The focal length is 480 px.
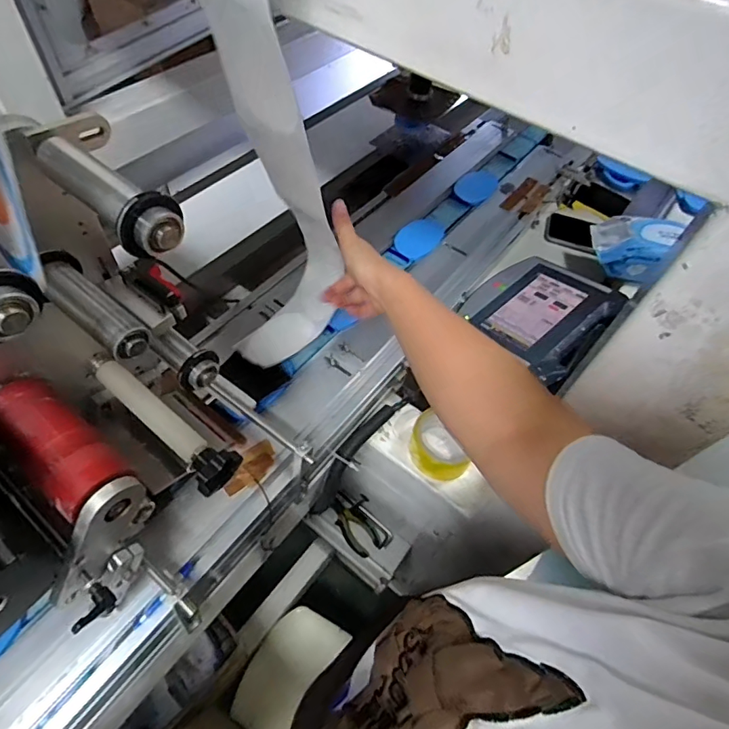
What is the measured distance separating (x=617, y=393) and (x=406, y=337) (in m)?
0.19

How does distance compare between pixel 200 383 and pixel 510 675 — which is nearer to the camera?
pixel 510 675

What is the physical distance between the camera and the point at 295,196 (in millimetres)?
477

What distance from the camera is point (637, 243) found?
0.77 meters

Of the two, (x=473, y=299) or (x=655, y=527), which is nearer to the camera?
(x=655, y=527)

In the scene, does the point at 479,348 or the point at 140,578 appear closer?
the point at 479,348

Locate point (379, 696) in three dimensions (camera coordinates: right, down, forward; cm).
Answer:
(0.9, 18.8, 27.1)

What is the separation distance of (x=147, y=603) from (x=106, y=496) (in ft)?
0.61

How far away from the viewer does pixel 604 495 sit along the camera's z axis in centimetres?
28.0

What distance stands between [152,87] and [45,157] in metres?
0.85

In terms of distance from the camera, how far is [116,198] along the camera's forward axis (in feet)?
0.98

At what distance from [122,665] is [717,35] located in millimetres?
647

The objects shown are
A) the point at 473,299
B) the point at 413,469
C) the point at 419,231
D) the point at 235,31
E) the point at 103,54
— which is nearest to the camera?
the point at 235,31

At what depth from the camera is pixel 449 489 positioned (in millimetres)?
678

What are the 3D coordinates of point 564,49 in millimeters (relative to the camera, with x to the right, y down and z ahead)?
(101, -160, 243)

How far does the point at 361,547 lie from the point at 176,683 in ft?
1.53

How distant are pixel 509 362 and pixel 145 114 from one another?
0.95m

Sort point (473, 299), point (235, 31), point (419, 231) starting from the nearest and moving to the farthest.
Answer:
point (235, 31)
point (473, 299)
point (419, 231)

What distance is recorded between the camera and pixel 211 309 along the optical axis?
0.86m

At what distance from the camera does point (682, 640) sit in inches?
8.02

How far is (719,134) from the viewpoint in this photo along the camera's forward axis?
22.4 centimetres

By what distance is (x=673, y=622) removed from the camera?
212mm

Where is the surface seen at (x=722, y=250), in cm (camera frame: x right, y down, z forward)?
(19.0, -6.1, 25.4)
